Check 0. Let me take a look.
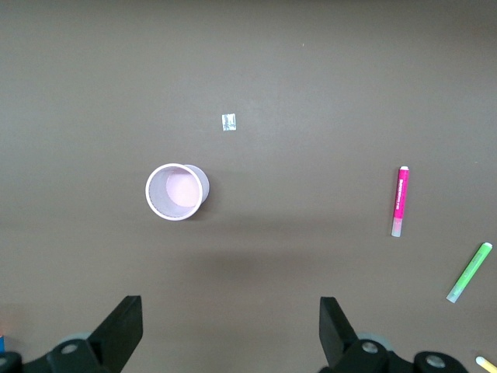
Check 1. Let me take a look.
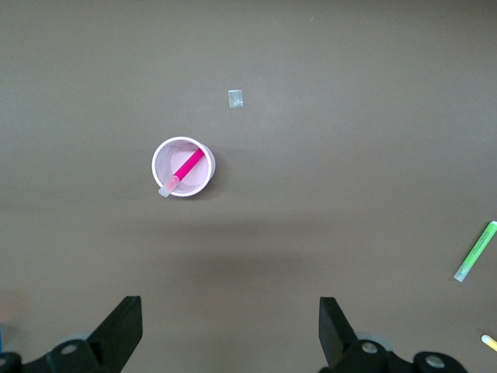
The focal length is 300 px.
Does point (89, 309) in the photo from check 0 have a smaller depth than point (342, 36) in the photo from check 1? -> no
